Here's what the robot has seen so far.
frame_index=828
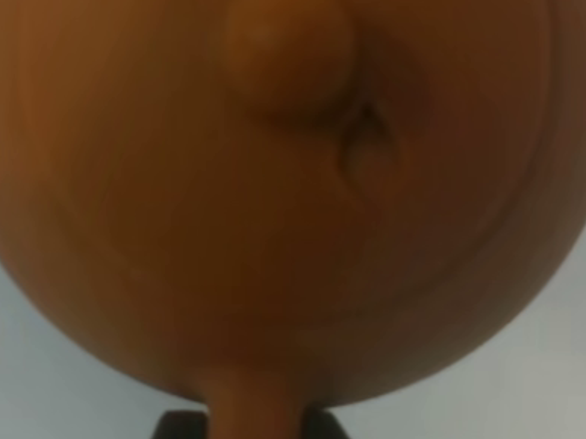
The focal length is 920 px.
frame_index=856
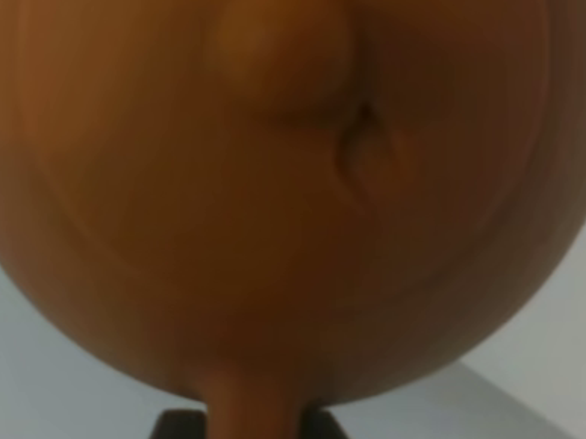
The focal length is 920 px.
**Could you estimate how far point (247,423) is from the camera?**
10 centimeters

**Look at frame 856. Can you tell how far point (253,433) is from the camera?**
10 centimeters

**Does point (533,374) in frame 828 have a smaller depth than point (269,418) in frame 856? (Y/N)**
N

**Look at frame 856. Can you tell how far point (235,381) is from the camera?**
10 centimeters

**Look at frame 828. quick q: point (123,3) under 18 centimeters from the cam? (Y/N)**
Y

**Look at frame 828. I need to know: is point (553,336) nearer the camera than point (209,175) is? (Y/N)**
N

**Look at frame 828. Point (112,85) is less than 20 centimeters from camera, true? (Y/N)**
Y

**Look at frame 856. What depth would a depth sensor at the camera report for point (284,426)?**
10 centimeters

